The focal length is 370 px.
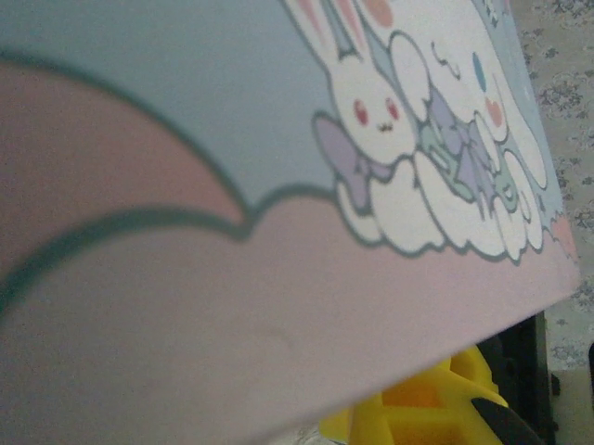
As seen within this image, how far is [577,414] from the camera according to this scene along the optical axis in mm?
144

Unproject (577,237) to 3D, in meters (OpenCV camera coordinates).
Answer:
(0.411, 0.022, 0.536)

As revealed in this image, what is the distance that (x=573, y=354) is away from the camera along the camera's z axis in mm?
584

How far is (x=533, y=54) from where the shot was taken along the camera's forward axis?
19.87 inches

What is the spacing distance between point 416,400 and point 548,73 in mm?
595

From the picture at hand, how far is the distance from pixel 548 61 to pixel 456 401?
0.595 meters

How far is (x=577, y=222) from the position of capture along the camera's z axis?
530mm

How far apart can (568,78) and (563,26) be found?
0.219ft

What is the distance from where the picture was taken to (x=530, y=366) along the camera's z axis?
0.451 ft

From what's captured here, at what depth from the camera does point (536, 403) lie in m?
0.131

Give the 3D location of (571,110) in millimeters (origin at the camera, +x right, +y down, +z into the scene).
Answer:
(373, -156, 498)

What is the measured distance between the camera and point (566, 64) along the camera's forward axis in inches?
19.17

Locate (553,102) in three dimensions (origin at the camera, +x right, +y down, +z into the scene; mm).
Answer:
(355, -170, 507)

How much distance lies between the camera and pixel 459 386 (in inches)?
2.58

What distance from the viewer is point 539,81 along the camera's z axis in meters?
0.509

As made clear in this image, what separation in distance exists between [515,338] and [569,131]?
1.634 feet
